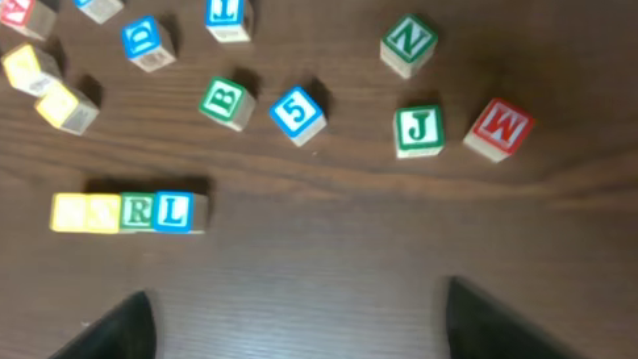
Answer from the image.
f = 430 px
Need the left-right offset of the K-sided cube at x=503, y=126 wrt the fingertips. 14.3 centimetres to the right
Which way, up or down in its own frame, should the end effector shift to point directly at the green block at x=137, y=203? down
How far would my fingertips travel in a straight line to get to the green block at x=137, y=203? 26.2 centimetres
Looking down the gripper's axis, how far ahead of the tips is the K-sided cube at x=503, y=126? 19.7 centimetres
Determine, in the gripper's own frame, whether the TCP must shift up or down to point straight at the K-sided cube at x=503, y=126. down
